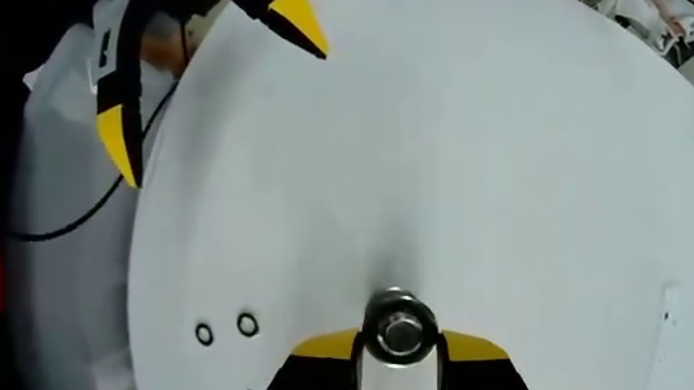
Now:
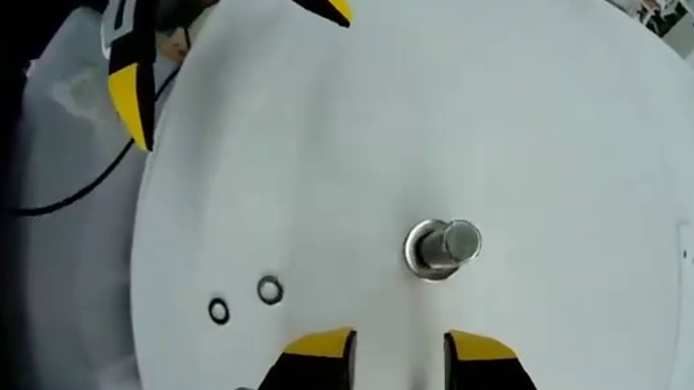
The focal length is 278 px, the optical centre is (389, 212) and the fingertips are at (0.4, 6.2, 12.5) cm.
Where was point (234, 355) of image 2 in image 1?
[217, 373]
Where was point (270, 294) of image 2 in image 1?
[248, 328]
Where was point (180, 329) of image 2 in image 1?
[171, 344]
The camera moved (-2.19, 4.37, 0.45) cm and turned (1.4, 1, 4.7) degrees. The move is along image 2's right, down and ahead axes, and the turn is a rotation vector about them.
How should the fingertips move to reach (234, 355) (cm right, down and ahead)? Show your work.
In image 1: (217, 373)
Lens distortion: too large to triangulate
Estimated depth ≈ 15.0 cm
Right of the camera ≈ -10.7 cm
Down from the camera ≈ 9.8 cm
From the fingertips = (right, down, depth) − fingertips = (-10.7, 9.8, 15.0) − (0.4, 6.2, 12.5) = (-11.1, 3.6, 2.5) cm
Would closing now pinch that exact spot? no
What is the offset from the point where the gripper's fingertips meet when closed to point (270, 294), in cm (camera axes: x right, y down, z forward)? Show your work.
In image 1: (248, 328)
Lens distortion: too large to triangulate
Estimated depth ≈ 16.1 cm
Right of the camera ≈ -7.7 cm
Down from the camera ≈ 5.3 cm
From the fingertips = (right, down, depth) − fingertips = (-7.7, 5.3, 16.1) − (0.4, 6.2, 12.5) = (-8.1, -0.9, 3.6) cm
Would closing now pinch that exact spot? no
